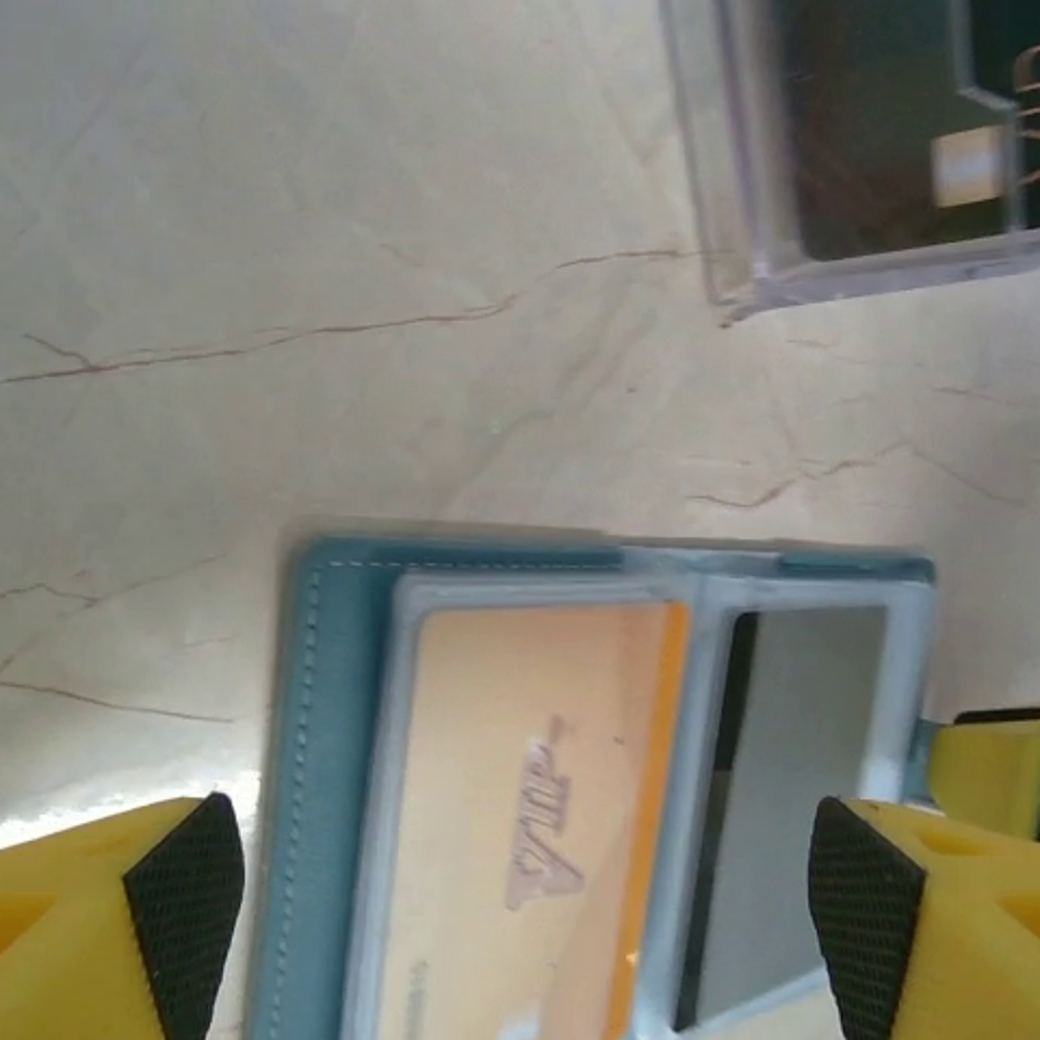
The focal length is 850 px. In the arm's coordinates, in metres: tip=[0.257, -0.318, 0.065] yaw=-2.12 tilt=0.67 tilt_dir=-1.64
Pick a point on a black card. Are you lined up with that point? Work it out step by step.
Black card: at (878, 109)
Spot straight below the gripper: (352, 717)
Error right in the image ~ 0.084 m
Error up in the image ~ 0.094 m
Image right, in the arm's axes = (cos(yaw), sin(yaw)) = (cos(-2.12), sin(-2.12)) = (-0.522, -0.853)
Image up, in the arm's axes = (-sin(yaw), cos(yaw)) = (0.853, -0.522)
Move = error right * image right + error up * image up = 0.084 * (-0.522, -0.853) + 0.094 * (0.853, -0.522) = (0.036, -0.121) m
Goal = tip + move = (0.257, -0.318) + (0.036, -0.121) = (0.293, -0.439) m
Length of the move = sqrt(0.036**2 + (-0.121)**2) = 0.126 m
Lined up (within 0.02 m)? 0.126 >= 0.02, so no
